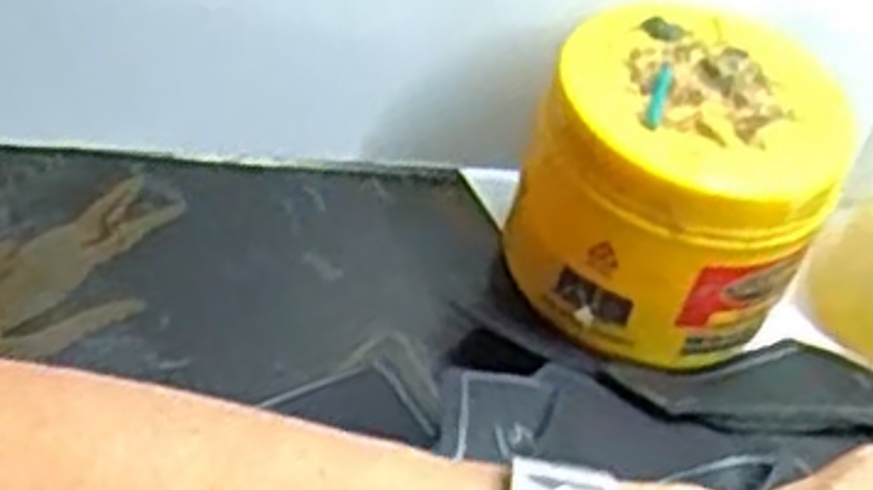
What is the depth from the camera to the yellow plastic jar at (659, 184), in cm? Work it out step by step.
Edges: (739, 15), (611, 355)
Actual size parallel to the image plane: about 12.2 cm
Apparent size = sqrt((739 - 611)^2 + (355 - 15)^2) = 363 px
Focal length: about 1460 px
Distance = focal length * actual size / apparent size = 1460 * 12.2 / 363 = 49.1 cm
